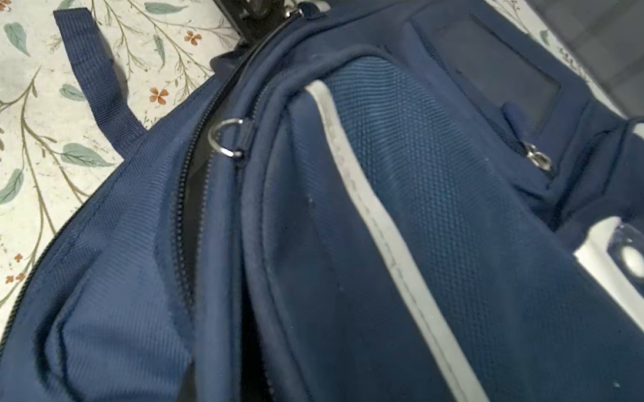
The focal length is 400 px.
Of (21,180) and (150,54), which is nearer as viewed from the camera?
(21,180)

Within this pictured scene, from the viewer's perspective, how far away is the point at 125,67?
24.7 centimetres

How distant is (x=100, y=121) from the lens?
0.222 meters

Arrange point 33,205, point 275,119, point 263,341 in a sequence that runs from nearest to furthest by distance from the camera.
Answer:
point 263,341, point 275,119, point 33,205

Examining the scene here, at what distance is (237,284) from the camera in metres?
0.092

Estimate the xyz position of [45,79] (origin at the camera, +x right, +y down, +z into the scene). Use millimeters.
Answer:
(-178, -73, 217)

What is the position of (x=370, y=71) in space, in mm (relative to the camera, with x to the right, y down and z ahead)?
(16, -45, 152)

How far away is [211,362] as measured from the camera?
0.080 metres

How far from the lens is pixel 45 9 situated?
0.238m

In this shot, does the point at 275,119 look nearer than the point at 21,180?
Yes

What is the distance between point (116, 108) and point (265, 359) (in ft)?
0.663

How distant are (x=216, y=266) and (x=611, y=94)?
54.7 cm

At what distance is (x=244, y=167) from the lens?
10.6 centimetres

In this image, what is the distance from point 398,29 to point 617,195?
147 mm

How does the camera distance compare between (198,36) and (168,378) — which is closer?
(168,378)

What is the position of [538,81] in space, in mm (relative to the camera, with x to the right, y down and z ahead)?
(133, -74, 292)

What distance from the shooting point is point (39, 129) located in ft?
0.671

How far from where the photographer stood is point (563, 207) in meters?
0.279

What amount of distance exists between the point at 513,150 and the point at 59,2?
0.311m

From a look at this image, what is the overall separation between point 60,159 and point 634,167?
32.7 centimetres

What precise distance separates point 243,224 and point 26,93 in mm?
209

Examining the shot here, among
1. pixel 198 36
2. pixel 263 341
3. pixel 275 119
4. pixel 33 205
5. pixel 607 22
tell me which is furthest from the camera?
pixel 607 22

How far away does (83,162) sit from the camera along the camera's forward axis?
21.0 cm
